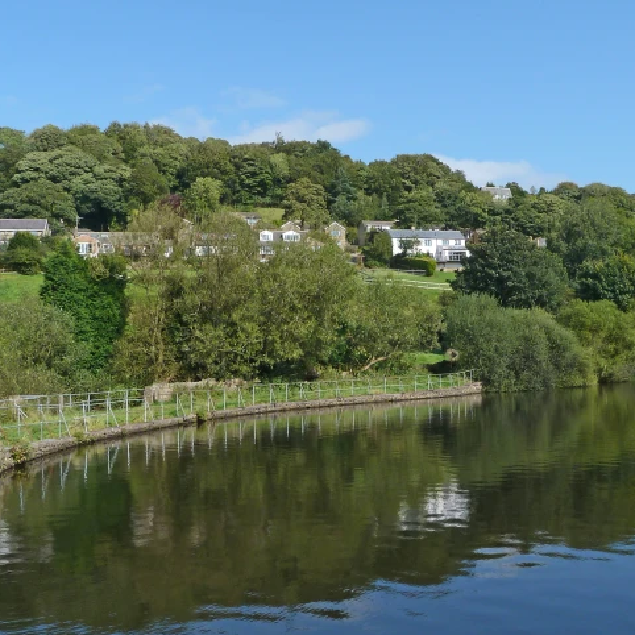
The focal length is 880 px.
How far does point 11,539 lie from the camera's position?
19.5 m

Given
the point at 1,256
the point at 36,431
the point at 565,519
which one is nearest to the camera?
the point at 565,519

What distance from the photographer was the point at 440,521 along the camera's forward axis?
68.5ft

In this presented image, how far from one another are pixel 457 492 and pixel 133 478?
966 centimetres

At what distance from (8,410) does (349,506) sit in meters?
15.9

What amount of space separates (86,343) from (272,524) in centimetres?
3548

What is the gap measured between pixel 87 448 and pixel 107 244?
30115 millimetres

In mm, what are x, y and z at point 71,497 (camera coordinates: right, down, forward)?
(-6589, 4822, 24050)

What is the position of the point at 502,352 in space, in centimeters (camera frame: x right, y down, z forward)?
(1280, 241, 6076)

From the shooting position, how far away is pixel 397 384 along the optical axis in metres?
56.9

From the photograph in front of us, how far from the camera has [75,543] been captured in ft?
63.0

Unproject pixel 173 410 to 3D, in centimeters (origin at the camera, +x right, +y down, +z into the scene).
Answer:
(-691, 445, 4274)

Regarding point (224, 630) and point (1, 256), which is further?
point (1, 256)

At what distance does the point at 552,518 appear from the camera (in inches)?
835

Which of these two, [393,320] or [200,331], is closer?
[200,331]

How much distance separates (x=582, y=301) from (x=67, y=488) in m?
55.1

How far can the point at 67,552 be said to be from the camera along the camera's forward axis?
727 inches

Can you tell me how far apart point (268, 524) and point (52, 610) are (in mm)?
6528

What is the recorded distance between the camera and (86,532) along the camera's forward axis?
20.2m

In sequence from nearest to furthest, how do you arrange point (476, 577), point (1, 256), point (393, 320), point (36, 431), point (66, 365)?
point (476, 577), point (36, 431), point (66, 365), point (393, 320), point (1, 256)

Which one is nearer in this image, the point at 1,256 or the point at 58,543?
the point at 58,543

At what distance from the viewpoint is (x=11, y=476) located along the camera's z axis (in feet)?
90.0

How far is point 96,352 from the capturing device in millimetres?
54348
